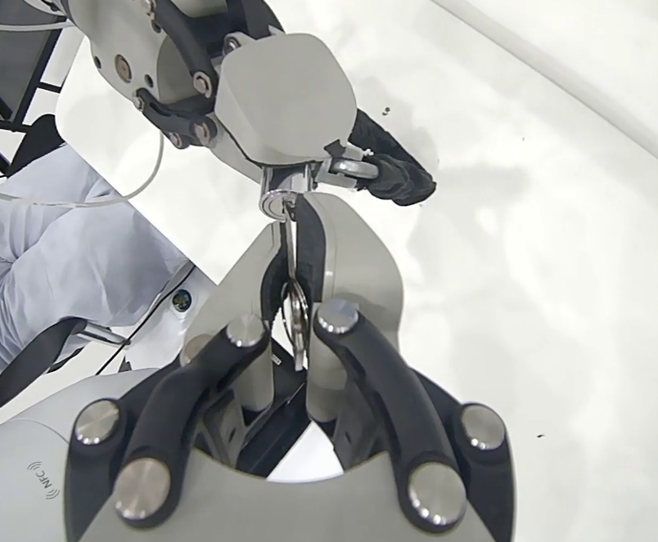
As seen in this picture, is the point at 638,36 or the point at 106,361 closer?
the point at 638,36

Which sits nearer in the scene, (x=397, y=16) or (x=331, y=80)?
(x=331, y=80)

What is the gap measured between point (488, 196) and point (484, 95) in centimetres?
10.2

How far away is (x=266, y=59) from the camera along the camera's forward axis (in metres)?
0.13

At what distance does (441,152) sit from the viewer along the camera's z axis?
15.64 inches

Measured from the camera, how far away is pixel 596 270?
369mm

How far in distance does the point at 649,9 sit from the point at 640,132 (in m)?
0.10

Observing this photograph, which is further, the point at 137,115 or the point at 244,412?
the point at 137,115

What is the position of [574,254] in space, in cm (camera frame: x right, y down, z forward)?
(22.9, -1.5, 37.3)

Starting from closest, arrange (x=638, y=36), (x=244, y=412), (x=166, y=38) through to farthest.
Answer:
(x=244, y=412) < (x=166, y=38) < (x=638, y=36)

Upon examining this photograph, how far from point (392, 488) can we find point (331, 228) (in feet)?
0.18

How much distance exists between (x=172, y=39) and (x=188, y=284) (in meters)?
0.73

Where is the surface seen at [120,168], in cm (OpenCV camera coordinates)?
(-30.3, -14.5, 53.1)

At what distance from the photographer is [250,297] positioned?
0.323 feet

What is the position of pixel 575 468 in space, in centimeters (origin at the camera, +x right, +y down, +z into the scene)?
(23.9, 19.3, 40.2)

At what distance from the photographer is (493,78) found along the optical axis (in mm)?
369

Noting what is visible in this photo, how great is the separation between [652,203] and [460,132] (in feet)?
0.59

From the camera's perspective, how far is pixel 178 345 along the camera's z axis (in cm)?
85.0

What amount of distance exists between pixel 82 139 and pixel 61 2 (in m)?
0.49

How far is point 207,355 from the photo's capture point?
81mm

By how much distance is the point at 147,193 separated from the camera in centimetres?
52.3

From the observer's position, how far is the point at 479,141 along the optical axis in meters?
0.38

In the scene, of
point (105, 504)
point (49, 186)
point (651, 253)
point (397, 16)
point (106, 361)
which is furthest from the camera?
point (106, 361)
